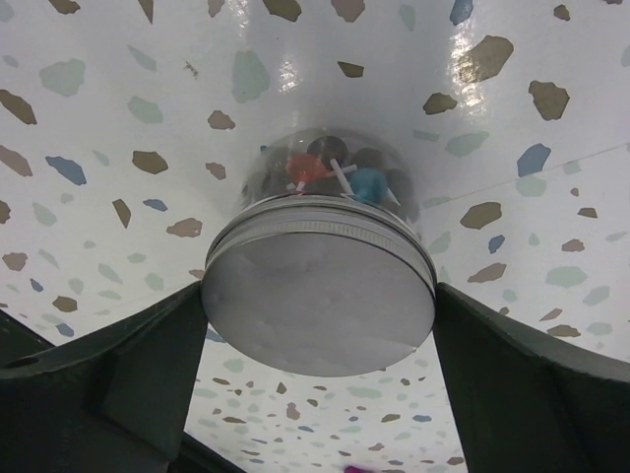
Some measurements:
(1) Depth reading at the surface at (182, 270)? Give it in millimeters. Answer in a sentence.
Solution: The z-distance from the camera to the surface at (182, 270) is 222 millimeters.
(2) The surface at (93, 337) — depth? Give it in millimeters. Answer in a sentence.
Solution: In camera coordinates, the surface at (93, 337) has a depth of 90 millimeters.
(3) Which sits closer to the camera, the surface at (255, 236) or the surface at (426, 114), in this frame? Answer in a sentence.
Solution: From the camera's viewpoint, the closer of the surface at (255, 236) and the surface at (426, 114) is the surface at (255, 236).
